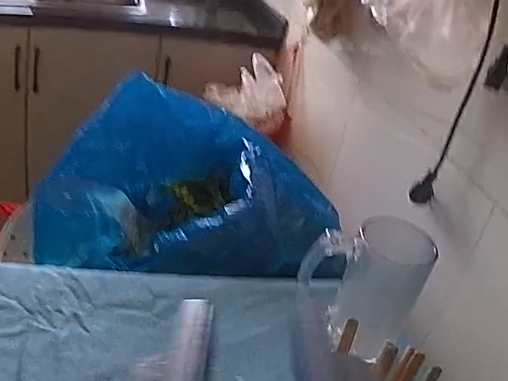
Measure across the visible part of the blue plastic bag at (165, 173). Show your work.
True size ~ 41.5 cm
Endpoints: (50, 167), (315, 183)
Size in the image = sqrt((315 - 50)**2 + (183 - 167)**2) = 265 px
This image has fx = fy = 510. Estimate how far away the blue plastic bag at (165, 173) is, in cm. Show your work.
Depth = focal length * true size / size in the image = 510 * 41.5 / 265 = 79.9 cm
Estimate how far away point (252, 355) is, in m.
0.505
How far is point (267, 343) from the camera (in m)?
0.523
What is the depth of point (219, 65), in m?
1.422
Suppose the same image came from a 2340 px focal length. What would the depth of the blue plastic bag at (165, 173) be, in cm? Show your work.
Depth = focal length * true size / size in the image = 2340 * 41.5 / 265 = 366.5 cm
